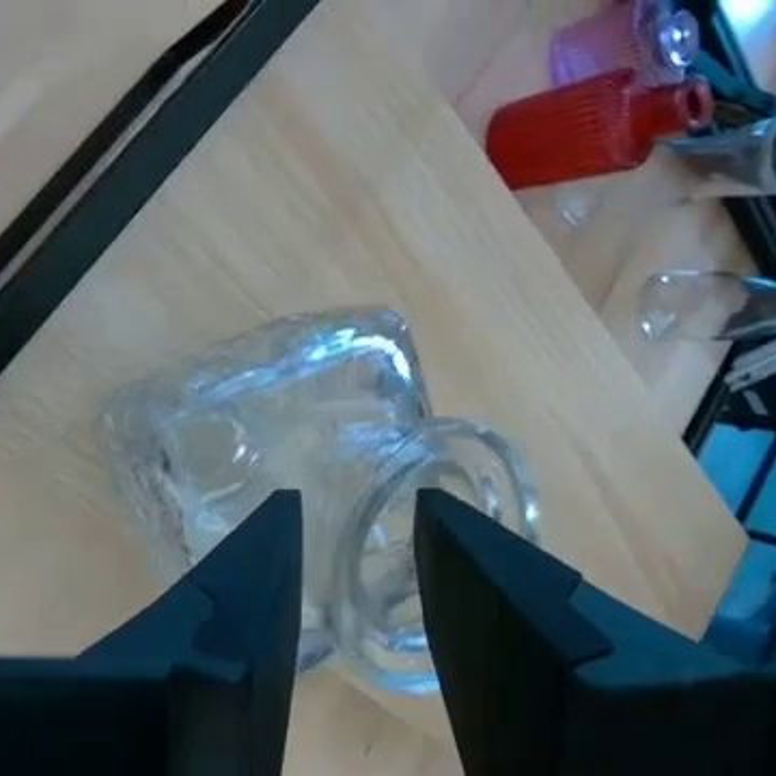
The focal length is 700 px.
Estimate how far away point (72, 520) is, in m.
0.354
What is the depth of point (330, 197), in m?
0.241
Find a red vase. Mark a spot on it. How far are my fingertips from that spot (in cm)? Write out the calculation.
Where the fingertips would meet: pixel (355, 516), depth ≈ 11.0 cm
Red vase: pixel (578, 130), depth ≈ 41.0 cm
Forward = object depth - fingertip depth = 41.0 - 11.0 = 30.0 cm
Right of the fingertips ≈ 16.0 cm
Down from the fingertips ≈ -17.5 cm
Distance = √(forward² + right² + down²) = √(30.0² + 16.0² + (-17.5)²) = 38.2 cm
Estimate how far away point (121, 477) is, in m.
0.215
